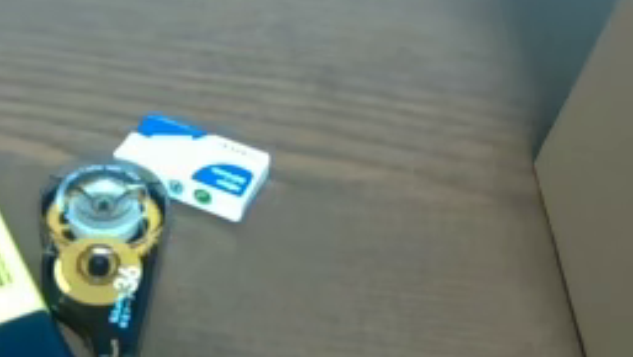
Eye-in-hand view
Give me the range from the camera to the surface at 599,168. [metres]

0.303

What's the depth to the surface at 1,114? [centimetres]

32.1

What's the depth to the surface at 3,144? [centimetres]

30.8

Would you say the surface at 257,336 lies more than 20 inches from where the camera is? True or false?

false

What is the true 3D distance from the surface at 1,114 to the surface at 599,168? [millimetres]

231

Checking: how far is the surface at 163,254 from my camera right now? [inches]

11.1

